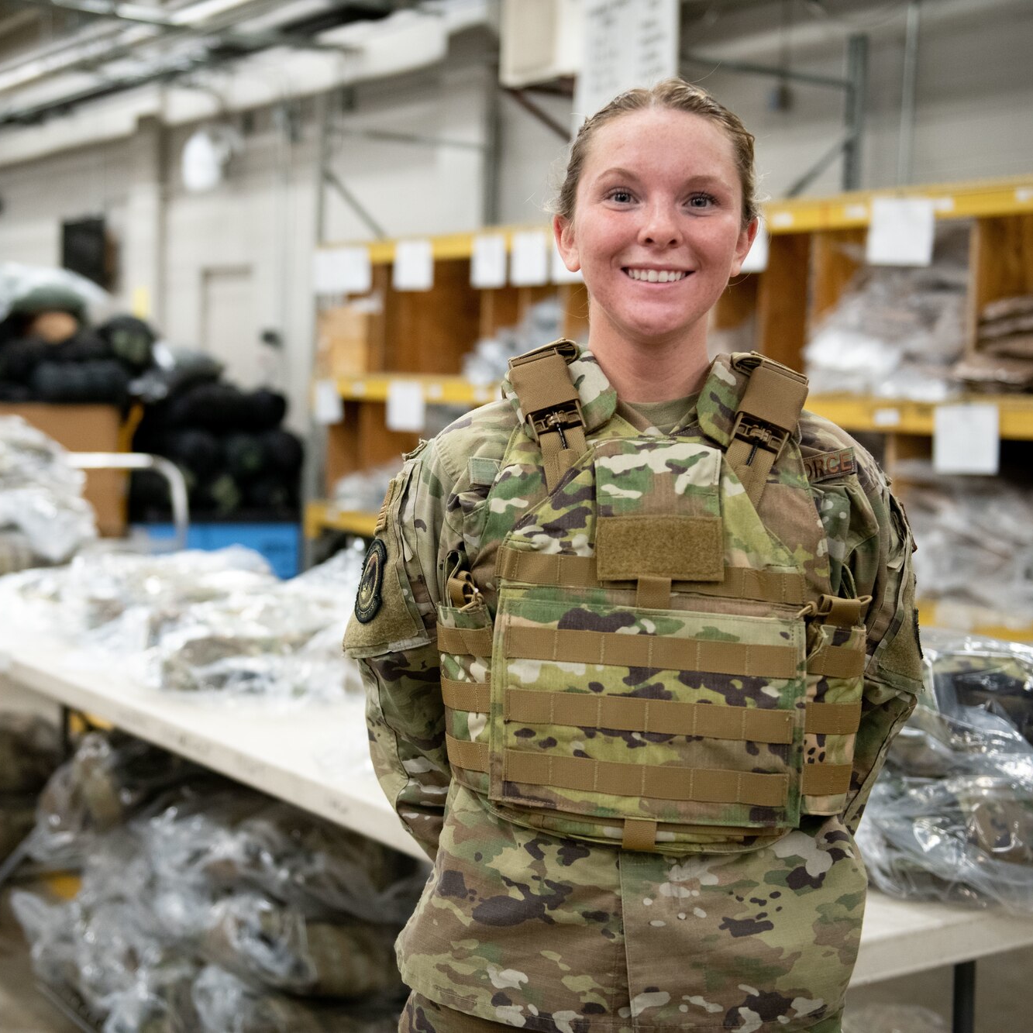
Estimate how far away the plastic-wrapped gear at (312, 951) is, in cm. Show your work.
Endpoints: (203, 927), (400, 977)
Real span ≈ 35.5 cm
Span in pixels = √((400 - 203)² + (977 - 927)²) = 203 px
Focal length ≈ 1340 px
Depth = focal length × real span / span in pixels = 1340 × 35.5 / 203 = 234.3 cm
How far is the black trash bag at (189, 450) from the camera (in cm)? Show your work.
Endpoints: (161, 453), (224, 453)
Real span ≈ 33.7 cm
Span in pixels = 224 - 161 = 63 px
Depth = focal length × real span / span in pixels = 1340 × 33.7 / 63 = 716.8 cm
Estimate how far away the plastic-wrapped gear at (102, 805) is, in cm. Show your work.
Endpoints: (28, 855), (167, 751)
Real span ≈ 37.4 cm
Span in pixels = √((167 - 28)² + (855 - 751)²) = 174 px
Depth = focal length × real span / span in pixels = 1340 × 37.4 / 174 = 288.0 cm
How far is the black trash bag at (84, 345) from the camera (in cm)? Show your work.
Endpoints: (46, 352), (107, 346)
Real span ≈ 31.3 cm
Span in pixels = √((107 - 46)² + (352 - 346)²) = 61 px
Depth = focal length × real span / span in pixels = 1340 × 31.3 / 61 = 687.6 cm
